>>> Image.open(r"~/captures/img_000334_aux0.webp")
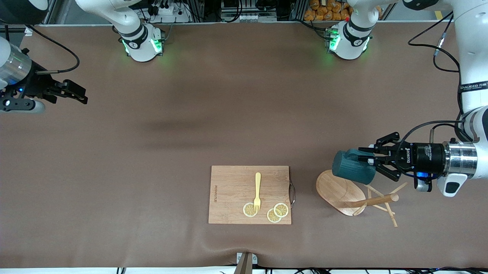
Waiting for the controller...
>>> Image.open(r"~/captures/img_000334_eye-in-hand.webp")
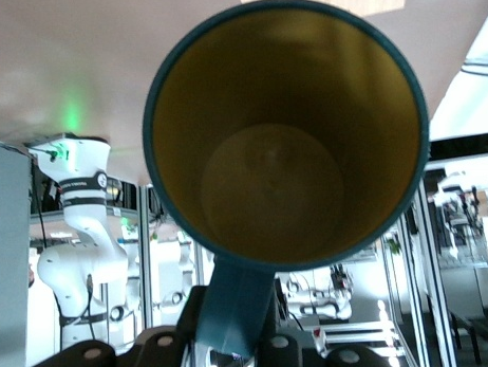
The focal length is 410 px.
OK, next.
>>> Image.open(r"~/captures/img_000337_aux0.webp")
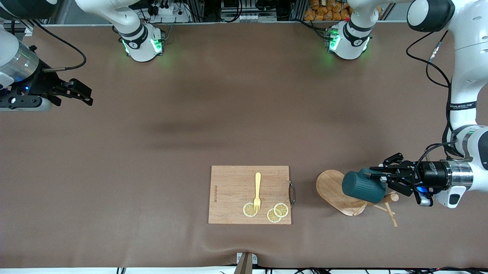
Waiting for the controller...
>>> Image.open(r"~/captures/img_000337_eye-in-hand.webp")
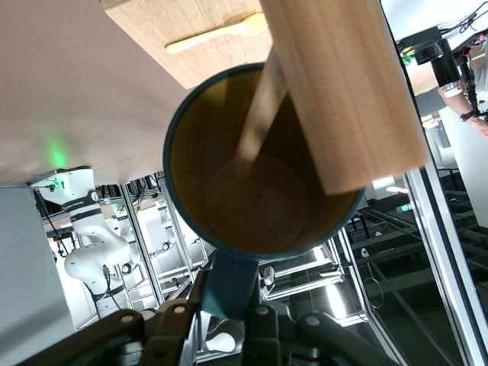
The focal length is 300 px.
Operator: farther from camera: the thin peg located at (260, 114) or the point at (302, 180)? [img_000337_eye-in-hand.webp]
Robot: the point at (302, 180)
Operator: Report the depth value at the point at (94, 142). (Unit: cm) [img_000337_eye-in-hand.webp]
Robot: roughly 87.6 centimeters
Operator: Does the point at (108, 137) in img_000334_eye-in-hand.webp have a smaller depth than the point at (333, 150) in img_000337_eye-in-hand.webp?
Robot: no
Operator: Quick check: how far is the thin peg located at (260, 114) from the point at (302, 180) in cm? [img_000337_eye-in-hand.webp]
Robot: roughly 8.3 centimeters
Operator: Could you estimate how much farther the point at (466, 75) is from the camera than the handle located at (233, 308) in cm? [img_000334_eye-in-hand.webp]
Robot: roughly 82.2 centimeters
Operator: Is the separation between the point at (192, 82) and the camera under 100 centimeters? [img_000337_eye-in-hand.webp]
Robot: yes
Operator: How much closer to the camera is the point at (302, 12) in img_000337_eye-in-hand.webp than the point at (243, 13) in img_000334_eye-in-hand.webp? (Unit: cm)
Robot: 6.5 centimeters
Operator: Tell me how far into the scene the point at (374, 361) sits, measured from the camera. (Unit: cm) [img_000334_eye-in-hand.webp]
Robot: roughly 10.9 centimeters
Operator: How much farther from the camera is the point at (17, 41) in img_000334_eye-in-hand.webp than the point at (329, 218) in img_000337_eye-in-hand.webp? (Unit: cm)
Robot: 52.6 centimeters
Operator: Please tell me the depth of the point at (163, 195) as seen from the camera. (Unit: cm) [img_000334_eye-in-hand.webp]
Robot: roughly 11.8 centimeters
